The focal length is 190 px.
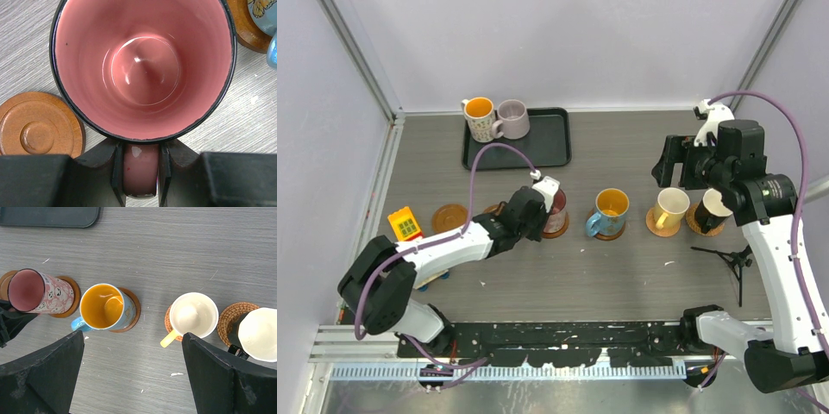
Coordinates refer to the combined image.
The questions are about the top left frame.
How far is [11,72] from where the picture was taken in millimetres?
223

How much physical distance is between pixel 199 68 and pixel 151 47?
41 mm

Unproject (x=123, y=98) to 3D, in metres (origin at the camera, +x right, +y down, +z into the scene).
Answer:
(-0.011, -0.004, 0.132)

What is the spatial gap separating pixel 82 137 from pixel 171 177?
16.9cm

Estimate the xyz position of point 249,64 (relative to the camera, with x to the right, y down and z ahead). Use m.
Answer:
(0.124, -0.043, 0.203)

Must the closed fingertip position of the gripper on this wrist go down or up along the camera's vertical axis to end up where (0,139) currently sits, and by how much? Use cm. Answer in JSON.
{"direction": "down", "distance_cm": 2.3}

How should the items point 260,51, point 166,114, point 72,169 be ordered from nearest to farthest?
1. point 72,169
2. point 166,114
3. point 260,51

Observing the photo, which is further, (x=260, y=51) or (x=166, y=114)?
(x=260, y=51)

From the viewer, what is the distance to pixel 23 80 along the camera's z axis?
22.2cm

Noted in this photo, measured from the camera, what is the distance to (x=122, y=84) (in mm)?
133

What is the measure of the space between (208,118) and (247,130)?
46mm

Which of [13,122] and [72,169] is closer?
[72,169]

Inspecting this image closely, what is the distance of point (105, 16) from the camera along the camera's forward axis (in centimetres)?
10.4

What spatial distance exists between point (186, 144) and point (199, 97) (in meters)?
0.129

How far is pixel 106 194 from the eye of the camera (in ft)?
0.213

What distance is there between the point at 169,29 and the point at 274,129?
0.177 metres

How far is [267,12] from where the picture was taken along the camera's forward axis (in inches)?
6.43

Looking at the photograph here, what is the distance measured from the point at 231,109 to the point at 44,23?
0.771ft

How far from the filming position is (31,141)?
0.220m

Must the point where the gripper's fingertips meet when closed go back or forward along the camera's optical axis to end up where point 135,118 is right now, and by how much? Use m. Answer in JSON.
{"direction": "back", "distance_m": 0.035}

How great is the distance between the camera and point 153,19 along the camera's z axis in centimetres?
11.5

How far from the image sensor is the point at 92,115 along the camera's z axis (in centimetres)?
9.5

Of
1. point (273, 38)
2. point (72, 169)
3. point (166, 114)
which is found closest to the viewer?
point (72, 169)

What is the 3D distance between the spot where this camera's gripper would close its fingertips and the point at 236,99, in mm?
123

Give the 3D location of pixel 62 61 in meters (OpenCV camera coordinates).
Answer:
(-0.037, -0.021, 0.092)

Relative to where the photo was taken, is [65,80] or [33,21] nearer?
[65,80]

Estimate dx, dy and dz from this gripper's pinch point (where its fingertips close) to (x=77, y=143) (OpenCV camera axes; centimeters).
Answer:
(-7.2, 2.7, 6.4)
